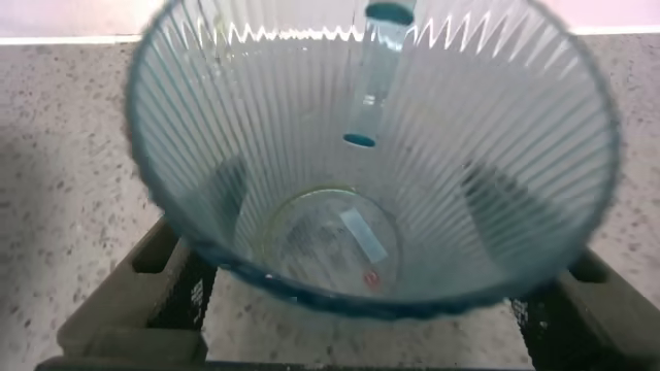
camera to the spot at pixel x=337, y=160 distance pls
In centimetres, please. 16.5
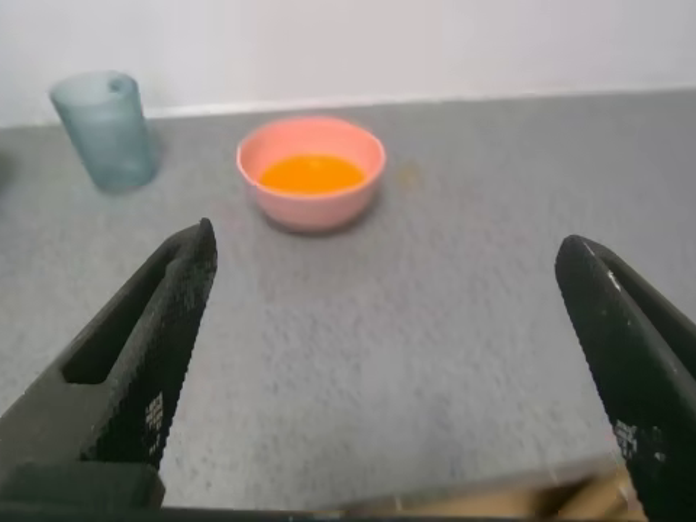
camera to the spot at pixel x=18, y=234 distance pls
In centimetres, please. 48.3
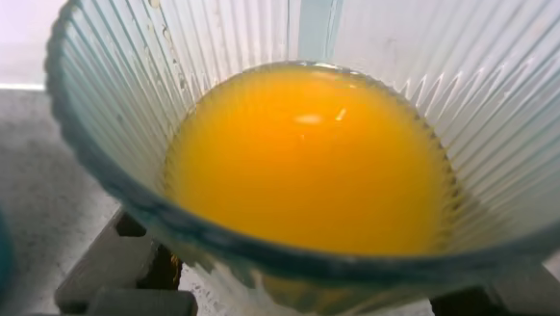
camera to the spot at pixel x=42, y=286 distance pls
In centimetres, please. 18.8
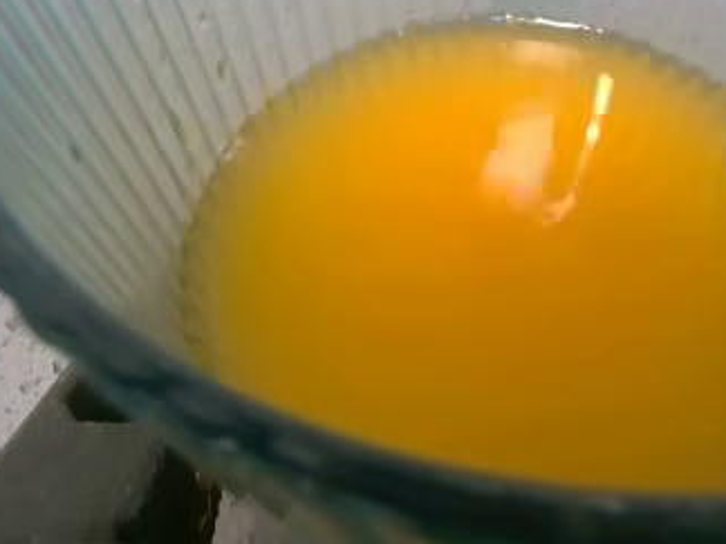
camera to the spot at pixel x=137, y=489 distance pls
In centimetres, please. 7.6
